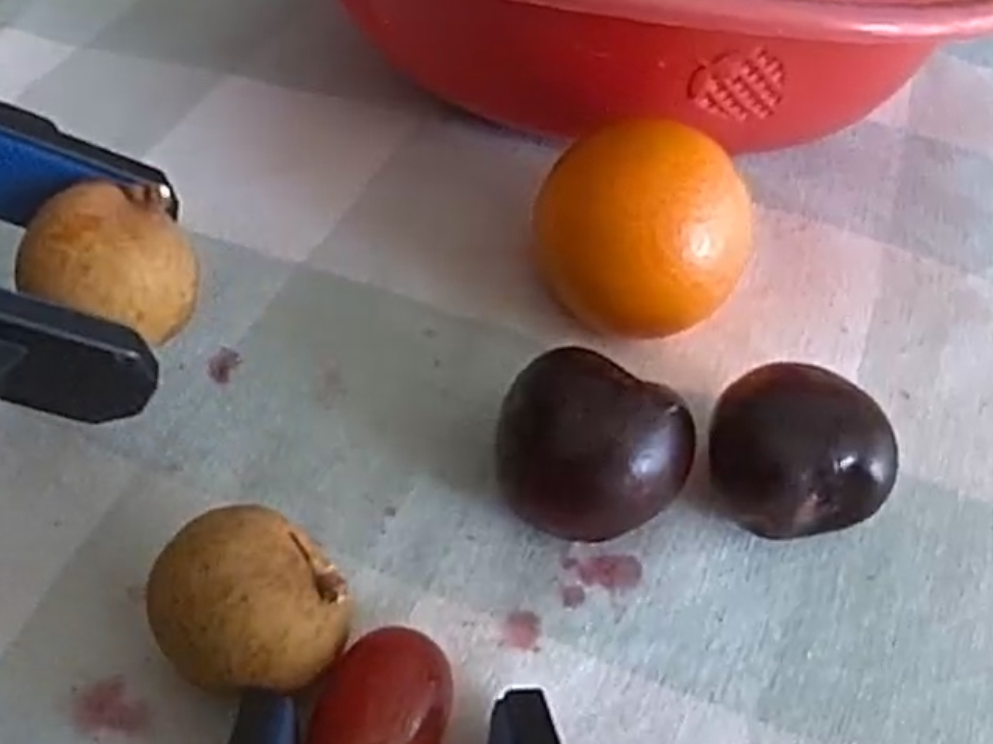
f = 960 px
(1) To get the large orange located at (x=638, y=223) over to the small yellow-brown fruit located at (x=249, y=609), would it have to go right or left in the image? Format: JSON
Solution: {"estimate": "left"}
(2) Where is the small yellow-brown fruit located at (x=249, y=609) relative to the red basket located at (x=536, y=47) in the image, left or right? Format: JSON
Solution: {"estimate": "left"}
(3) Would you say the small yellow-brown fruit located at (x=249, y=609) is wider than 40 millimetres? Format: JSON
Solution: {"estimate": false}
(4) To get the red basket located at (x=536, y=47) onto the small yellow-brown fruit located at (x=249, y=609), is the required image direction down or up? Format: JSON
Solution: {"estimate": "down"}
